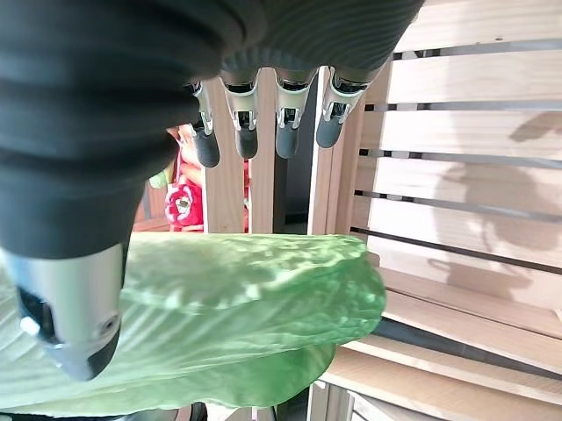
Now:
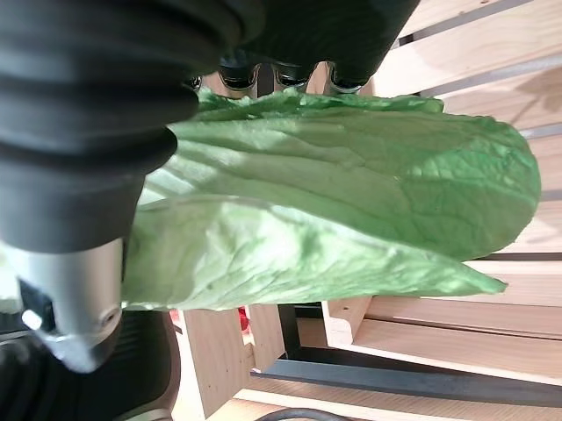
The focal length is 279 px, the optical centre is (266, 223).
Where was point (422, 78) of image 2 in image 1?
[428, 93]
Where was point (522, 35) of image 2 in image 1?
[517, 77]
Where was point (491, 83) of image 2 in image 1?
[480, 112]
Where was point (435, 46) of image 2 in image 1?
[446, 67]
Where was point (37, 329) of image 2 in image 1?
on the gripper
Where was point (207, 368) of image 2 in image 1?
hidden
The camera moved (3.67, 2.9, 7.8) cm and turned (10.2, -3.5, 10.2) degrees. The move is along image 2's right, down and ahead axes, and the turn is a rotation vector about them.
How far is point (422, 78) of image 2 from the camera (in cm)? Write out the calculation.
Same point in image 1: (428, 93)
Lens distortion: small
Without the rotation = (428, 93) rotated by (-10.2, 3.5, -10.2) degrees = (418, 120)
Parallax in y = 120 − 78 = 42 px
Pixels from centre = 120 − 223 = -103 px
Depth = (focal length × move down − pixels from centre × move ahead) / parallax = (279 × 2.9 − (-103) × 7.8) / 42 = (809.1 − (-803.4)) / 42 = 1612.5 / 42 = 38.4 cm
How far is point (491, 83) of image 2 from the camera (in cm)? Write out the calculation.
Same point in image 1: (480, 112)
Lens distortion: small
Without the rotation = (480, 112) rotated by (-10.2, 3.5, -10.2) degrees = (474, 126)
Parallax in y = 126 − 83 = 43 px
Pixels from centre = 126 − 223 = -97 px
Depth = (focal length × move down − pixels from centre × move ahead) / parallax = (279 × 2.9 − (-97) × 7.8) / 43 = (809.1 − (-756.6)) / 43 = 1565.7 / 43 = 36.4 cm
